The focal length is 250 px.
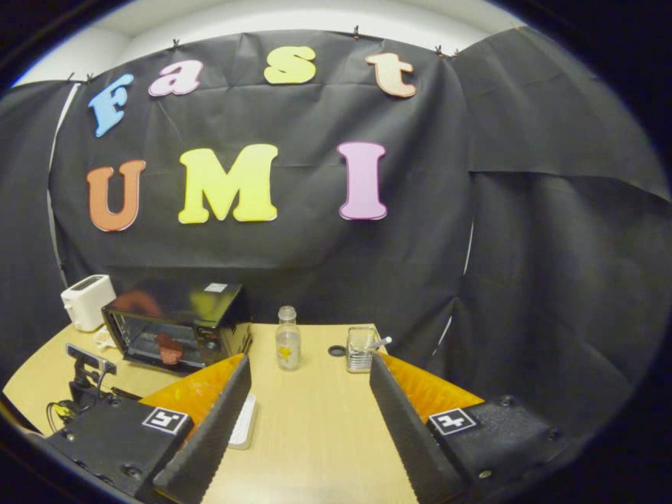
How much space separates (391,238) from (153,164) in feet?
2.938

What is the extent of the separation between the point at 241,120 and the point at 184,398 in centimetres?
88.1

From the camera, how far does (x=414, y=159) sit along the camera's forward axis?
0.779m

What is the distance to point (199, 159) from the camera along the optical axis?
0.690m

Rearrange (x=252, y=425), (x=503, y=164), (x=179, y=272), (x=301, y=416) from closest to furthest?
1. (x=252, y=425)
2. (x=301, y=416)
3. (x=503, y=164)
4. (x=179, y=272)

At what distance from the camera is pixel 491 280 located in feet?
2.336

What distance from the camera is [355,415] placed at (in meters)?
0.393

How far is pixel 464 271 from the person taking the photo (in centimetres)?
87.3

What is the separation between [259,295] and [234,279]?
0.362 feet

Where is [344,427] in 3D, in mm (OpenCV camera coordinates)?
(29, 377, 359)

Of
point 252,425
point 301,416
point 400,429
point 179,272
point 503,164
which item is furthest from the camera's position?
point 179,272

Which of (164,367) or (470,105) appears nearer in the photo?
(164,367)

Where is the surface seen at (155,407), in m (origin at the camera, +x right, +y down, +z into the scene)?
(-0.066, 0.067, 0.055)

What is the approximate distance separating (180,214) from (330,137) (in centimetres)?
58.9

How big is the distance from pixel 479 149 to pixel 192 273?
115.6 cm

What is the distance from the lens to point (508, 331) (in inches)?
23.73

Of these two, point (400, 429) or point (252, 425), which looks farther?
point (252, 425)

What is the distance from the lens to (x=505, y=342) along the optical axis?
0.604 meters

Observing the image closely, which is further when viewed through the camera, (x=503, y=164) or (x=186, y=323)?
(x=503, y=164)

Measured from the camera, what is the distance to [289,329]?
521mm

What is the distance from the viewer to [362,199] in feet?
2.583

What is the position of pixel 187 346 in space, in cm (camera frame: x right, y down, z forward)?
(-37.2, 27.1, 49.6)

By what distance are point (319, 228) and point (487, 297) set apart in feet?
2.103
